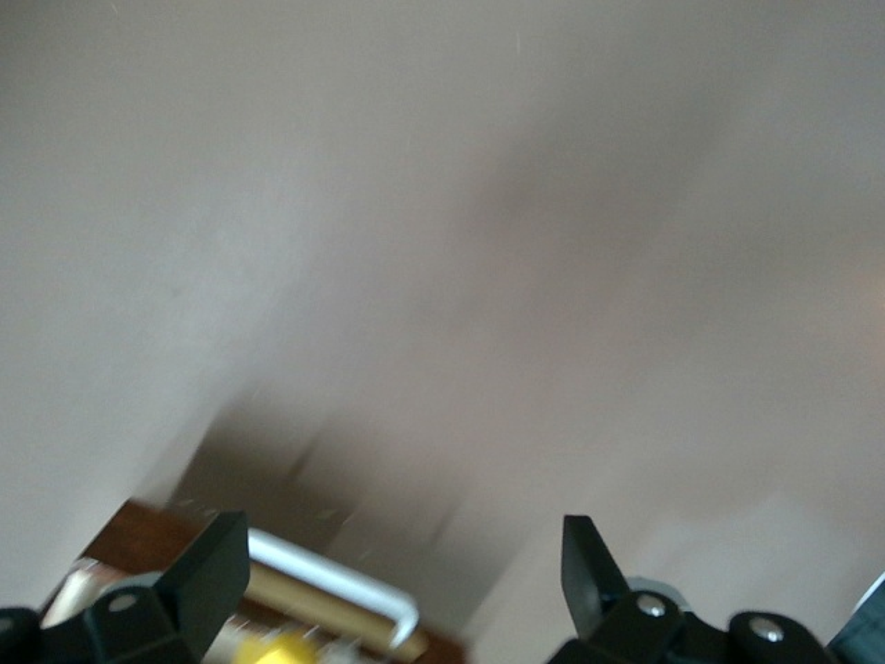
What is the fingertip distance to the handle near (339, 585), in centimeters? Round it. Leave out the unit. 30
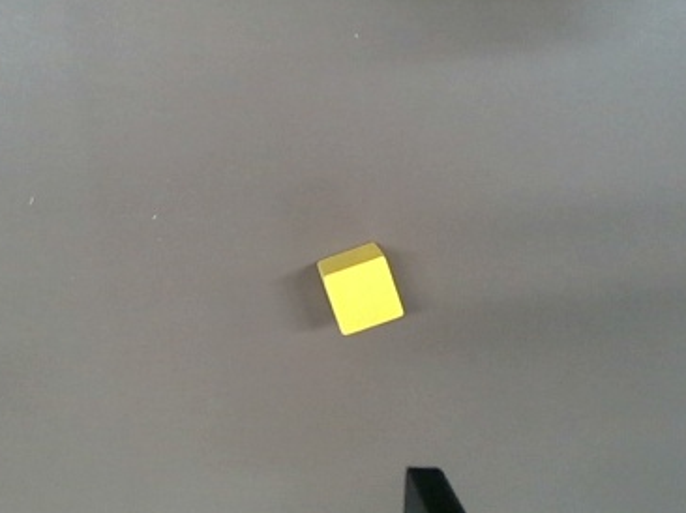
What is the fingertip distance to the block, in centimeters? Round it. Leave out the unit. 39
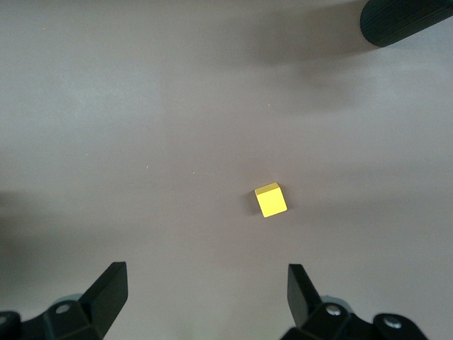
What is the fingertip distance to the yellow block, in centimeters? Round it. Leave out the unit. 39
